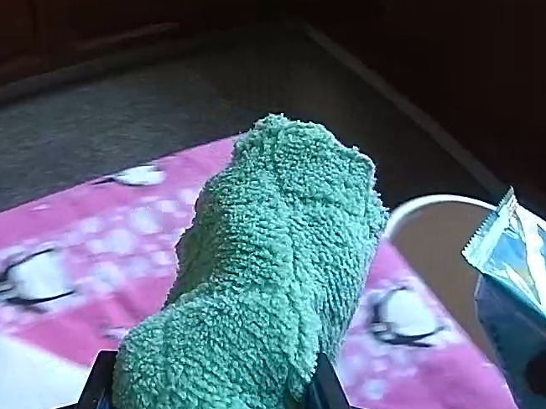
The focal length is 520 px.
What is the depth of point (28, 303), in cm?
30.8
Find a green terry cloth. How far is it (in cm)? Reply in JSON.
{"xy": [277, 247], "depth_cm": 12.1}
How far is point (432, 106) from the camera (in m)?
1.258
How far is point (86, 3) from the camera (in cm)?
113.7
